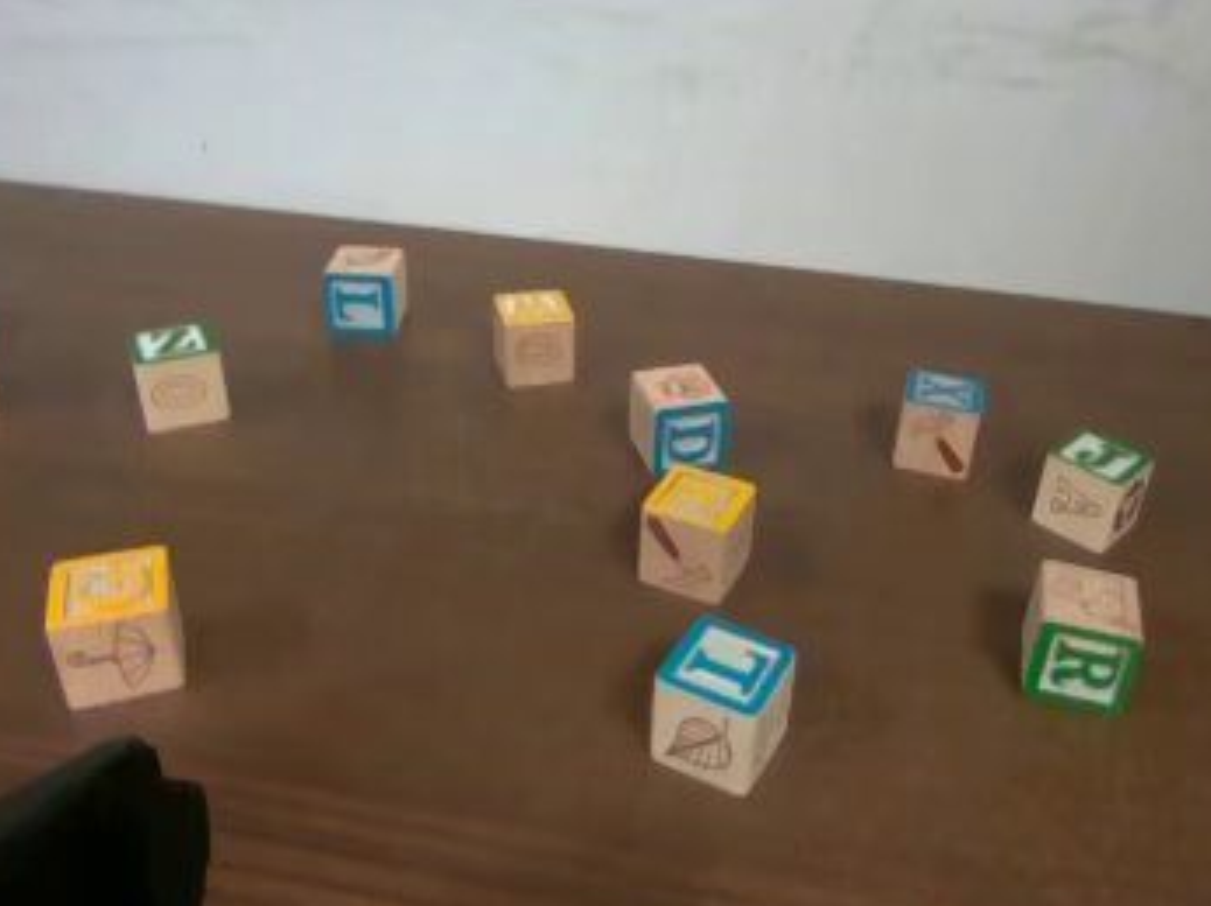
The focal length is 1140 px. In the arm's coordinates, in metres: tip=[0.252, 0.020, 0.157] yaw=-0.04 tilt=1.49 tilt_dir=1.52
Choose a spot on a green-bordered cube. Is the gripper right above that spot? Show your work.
Green-bordered cube: pixel (1083, 610)
Going straight down, the gripper lands: below the image
Gap right in the image ≈ 0.118 m
Gap up in the image ≈ 0.207 m
Image right, in the arm's axes = (cos(yaw), sin(yaw)) = (cos(-0.04), sin(-0.04)) = (0.999, -0.040)
Image up, in the arm's axes = (-sin(yaw), cos(yaw)) = (0.040, 0.999)
Move = gap right · image right + gap up · image up = 0.118 · (0.999, -0.040) + 0.207 · (0.040, 0.999) = (0.126, 0.202) m
Target = tip + move = (0.252, 0.020) + (0.126, 0.202) = (0.378, 0.222) m
Distance to move = √(0.126² + 0.202²) = 0.238 m
Lined up (within 0.02 m)? 0.238 ≥ 0.02, so no
